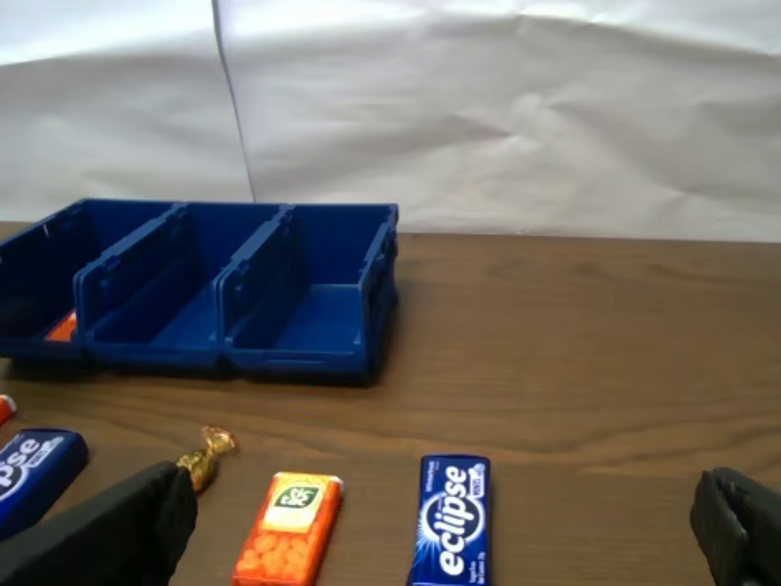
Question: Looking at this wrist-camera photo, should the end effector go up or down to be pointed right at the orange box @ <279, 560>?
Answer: down

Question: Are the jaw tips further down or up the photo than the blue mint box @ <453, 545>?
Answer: Up

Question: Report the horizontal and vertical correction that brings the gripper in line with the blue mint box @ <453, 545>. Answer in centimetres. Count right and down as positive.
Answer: [+0, +14]

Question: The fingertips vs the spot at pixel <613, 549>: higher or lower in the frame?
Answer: Higher

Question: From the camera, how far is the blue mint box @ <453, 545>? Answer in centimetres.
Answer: 25

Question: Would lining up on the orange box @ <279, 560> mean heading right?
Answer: Nope

